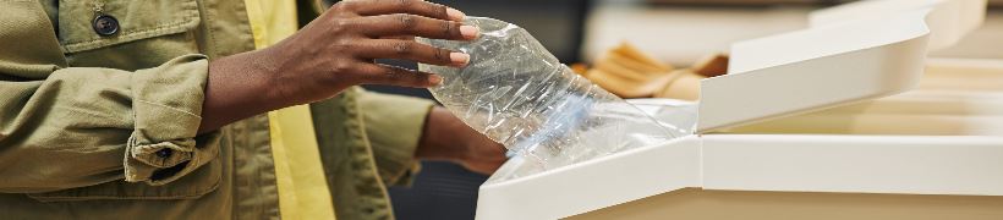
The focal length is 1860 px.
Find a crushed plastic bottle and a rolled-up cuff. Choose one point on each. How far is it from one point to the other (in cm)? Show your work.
Crushed plastic bottle: at (537, 100), depth ≈ 165.5 cm
Rolled-up cuff: at (168, 121), depth ≈ 157.5 cm
Difference in the image plane ≈ 31.4 cm
Depth difference = 165.5 − 157.5 = 8.0 cm
Distance = √(difference in the image plane² + depth difference²) = √(31.4² + 8.0²) = 32.4 cm
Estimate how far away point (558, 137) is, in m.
1.61
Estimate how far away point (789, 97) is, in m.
1.36
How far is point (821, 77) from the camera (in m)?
1.34
